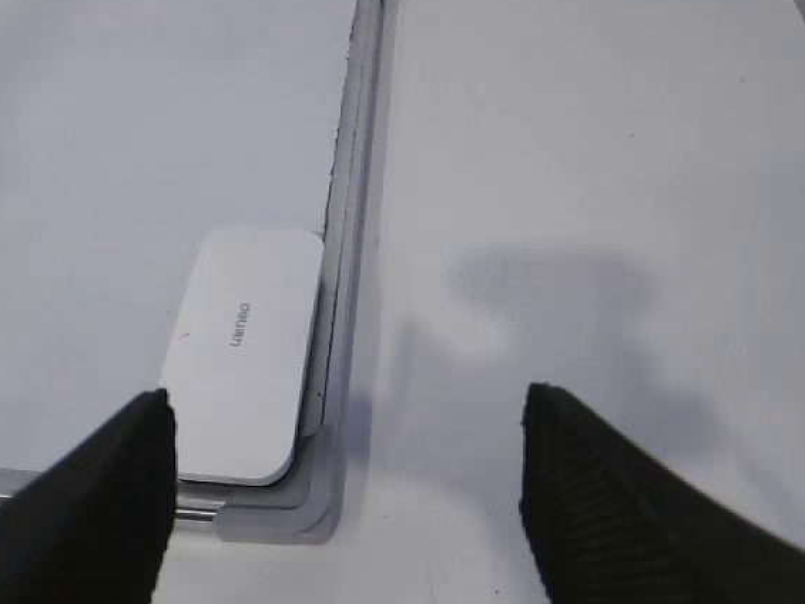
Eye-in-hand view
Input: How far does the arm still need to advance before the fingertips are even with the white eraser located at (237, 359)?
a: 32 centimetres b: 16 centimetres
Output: b
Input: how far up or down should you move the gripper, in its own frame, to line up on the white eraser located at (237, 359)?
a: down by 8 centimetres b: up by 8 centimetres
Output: a
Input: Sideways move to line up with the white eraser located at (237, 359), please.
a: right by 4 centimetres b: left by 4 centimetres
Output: b
